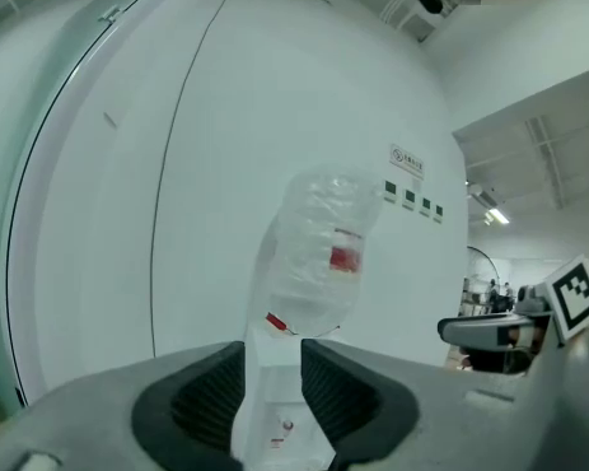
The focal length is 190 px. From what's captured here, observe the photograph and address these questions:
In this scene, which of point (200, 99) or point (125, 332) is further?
point (200, 99)

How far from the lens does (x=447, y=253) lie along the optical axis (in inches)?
39.21

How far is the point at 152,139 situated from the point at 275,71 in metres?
0.606

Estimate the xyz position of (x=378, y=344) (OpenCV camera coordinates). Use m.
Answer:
(0.401, 0.500, 0.789)

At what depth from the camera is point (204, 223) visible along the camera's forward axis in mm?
593

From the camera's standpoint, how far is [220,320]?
0.581 meters

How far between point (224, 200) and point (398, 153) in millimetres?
886

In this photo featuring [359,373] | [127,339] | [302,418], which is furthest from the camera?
[127,339]

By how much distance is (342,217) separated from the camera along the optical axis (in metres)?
0.471

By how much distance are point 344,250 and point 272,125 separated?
562mm

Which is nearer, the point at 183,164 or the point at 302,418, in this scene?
the point at 302,418

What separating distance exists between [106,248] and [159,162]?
0.351 metres

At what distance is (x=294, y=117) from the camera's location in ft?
2.412

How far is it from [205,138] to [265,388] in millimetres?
786

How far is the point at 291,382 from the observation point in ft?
1.189

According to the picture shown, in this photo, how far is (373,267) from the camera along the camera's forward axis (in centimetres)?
80.0

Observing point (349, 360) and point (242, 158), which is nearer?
point (349, 360)

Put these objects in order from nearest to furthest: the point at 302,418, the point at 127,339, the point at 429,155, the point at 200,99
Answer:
1. the point at 302,418
2. the point at 127,339
3. the point at 200,99
4. the point at 429,155

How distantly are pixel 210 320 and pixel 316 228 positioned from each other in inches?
18.13

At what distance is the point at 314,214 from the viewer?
1.523 ft

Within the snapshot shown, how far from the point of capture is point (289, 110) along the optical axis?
0.731 m

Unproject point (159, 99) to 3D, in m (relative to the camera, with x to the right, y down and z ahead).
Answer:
(-0.507, -0.541, 0.561)

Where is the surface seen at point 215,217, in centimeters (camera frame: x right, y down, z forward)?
(-26.1, -6.4, 60.7)
